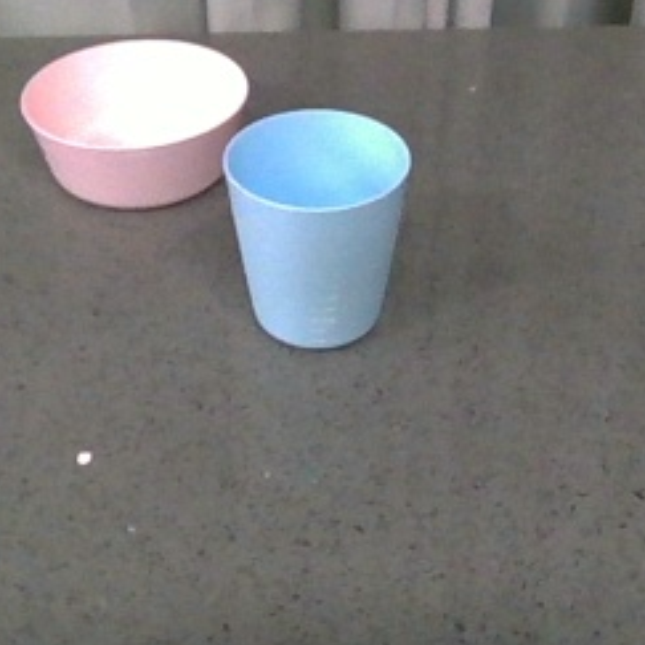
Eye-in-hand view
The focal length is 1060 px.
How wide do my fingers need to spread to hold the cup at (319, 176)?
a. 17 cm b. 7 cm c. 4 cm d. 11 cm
b
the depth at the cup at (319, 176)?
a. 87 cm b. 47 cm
b
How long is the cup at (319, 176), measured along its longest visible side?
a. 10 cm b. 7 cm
a
